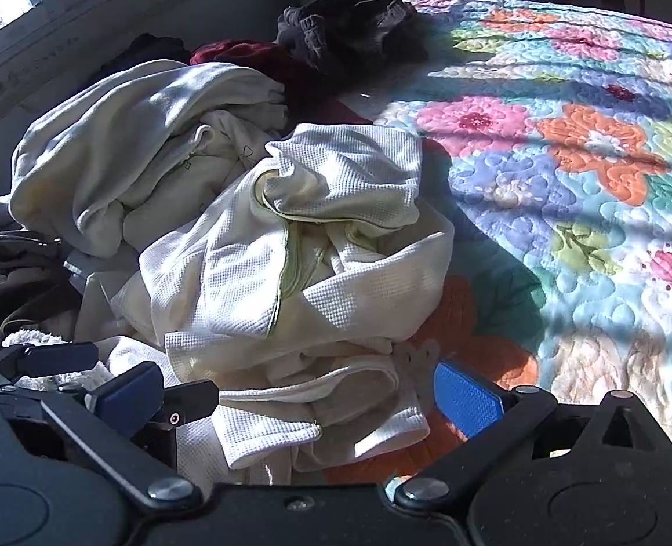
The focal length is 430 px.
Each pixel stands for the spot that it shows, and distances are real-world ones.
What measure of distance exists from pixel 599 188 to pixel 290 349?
0.35 m

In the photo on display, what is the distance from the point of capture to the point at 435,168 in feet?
1.53

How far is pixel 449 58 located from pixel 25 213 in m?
0.69

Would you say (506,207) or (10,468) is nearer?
(10,468)

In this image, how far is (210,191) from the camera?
18.98 inches

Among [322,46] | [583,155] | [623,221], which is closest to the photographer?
[623,221]

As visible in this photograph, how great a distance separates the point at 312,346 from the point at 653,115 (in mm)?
544

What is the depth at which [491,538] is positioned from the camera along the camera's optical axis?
0.05 meters

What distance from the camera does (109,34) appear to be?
896mm

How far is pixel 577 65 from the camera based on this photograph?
22.13 inches

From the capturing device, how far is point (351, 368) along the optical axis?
0.29 metres

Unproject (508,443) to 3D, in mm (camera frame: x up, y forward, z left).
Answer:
(-31, 71, -32)

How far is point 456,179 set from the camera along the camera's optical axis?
44.6cm

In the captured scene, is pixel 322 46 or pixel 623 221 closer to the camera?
pixel 623 221

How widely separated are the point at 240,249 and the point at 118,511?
332mm

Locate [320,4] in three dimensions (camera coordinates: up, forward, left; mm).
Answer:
(473, 664, 18)

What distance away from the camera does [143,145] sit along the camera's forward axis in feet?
1.46

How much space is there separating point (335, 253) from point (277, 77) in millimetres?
371

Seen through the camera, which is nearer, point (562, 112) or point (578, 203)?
point (578, 203)

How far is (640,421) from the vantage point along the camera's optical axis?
7.2 cm

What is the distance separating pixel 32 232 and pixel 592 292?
1.910 ft

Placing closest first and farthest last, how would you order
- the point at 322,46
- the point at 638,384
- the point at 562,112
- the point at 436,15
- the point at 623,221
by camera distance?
the point at 638,384, the point at 623,221, the point at 562,112, the point at 322,46, the point at 436,15

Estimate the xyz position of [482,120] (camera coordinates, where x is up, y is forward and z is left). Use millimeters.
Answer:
(194, 513, -191)
